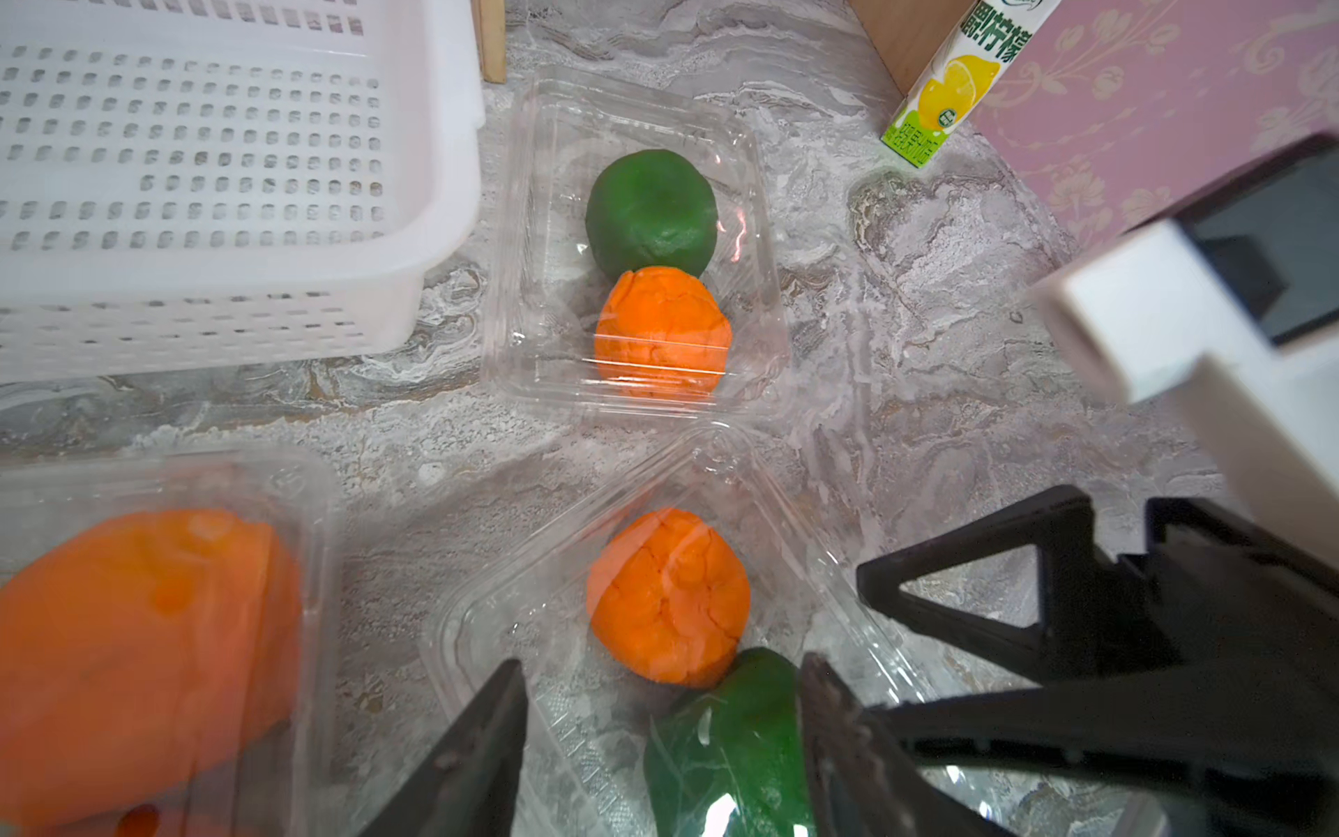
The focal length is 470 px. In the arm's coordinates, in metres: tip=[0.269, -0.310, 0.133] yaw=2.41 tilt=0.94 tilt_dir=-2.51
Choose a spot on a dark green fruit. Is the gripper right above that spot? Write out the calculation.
Dark green fruit: at (653, 201)
Going straight down, the gripper lands at: (584, 663)
Gap right in the image ≈ 0.012 m
Gap up in the image ≈ 0.196 m
Image right, in the arm's axes = (cos(yaw), sin(yaw)) = (cos(2.41), sin(2.41)) = (-0.744, 0.668)
Image up, in the arm's axes = (-sin(yaw), cos(yaw)) = (-0.668, -0.744)
Move = gap right · image right + gap up · image up = 0.012 · (-0.744, 0.668) + 0.196 · (-0.668, -0.744) = (-0.140, -0.138) m
Target = tip + move = (0.269, -0.310) + (-0.140, -0.138) = (0.129, -0.448) m
Length of the move = √((-0.140)² + (-0.138)²) = 0.197 m
Lined up (within 0.02 m)? 0.197 ≥ 0.02, so no
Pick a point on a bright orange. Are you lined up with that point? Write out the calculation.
Bright orange: at (667, 585)
Going straight down, the gripper lands at: (584, 663)
Gap right in the image ≈ 0.023 m
Gap up in the image ≈ 0.025 m
Image right, in the arm's axes = (cos(yaw), sin(yaw)) = (cos(2.41), sin(2.41)) = (-0.744, 0.668)
Image up, in the arm's axes = (-sin(yaw), cos(yaw)) = (-0.668, -0.744)
Move = gap right · image right + gap up · image up = 0.023 · (-0.744, 0.668) + 0.025 · (-0.668, -0.744) = (-0.034, -0.003) m
Target = tip + move = (0.269, -0.310) + (-0.034, -0.003) = (0.235, -0.313) m
Length of the move = √((-0.034)² + (-0.003)²) = 0.034 m
Lined up (within 0.02 m)? 0.034 ≥ 0.02, so no
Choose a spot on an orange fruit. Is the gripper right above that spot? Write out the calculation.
Orange fruit: at (150, 623)
Going straight down, the gripper lands at: (584, 663)
Gap right in the image ≈ -0.116 m
Gap up in the image ≈ 0.010 m
Image right, in the arm's axes = (cos(yaw), sin(yaw)) = (cos(2.41), sin(2.41)) = (-0.744, 0.668)
Image up, in the arm's axes = (-sin(yaw), cos(yaw)) = (-0.668, -0.744)
Move = gap right · image right + gap up · image up = -0.116 · (-0.744, 0.668) + 0.010 · (-0.668, -0.744) = (0.080, -0.085) m
Target = tip + move = (0.269, -0.310) + (0.080, -0.085) = (0.349, -0.395) m
Length of the move = √(0.080² + (-0.085)²) = 0.117 m
Lined up (within 0.02 m)? 0.117 ≥ 0.02, so no
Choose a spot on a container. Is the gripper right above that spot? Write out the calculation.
Container: at (583, 120)
Going straight down, the gripper lands at: (584, 663)
Gap right in the image ≈ -0.025 m
Gap up in the image ≈ 0.316 m
Image right, in the arm's axes = (cos(yaw), sin(yaw)) = (cos(2.41), sin(2.41)) = (-0.744, 0.668)
Image up, in the arm's axes = (-sin(yaw), cos(yaw)) = (-0.668, -0.744)
Move = gap right · image right + gap up · image up = -0.025 · (-0.744, 0.668) + 0.316 · (-0.668, -0.744) = (-0.192, -0.252) m
Target = tip + move = (0.269, -0.310) + (-0.192, -0.252) = (0.077, -0.562) m
Length of the move = √((-0.192)² + (-0.252)²) = 0.317 m
Lined up (within 0.02 m)? 0.317 ≥ 0.02, so no
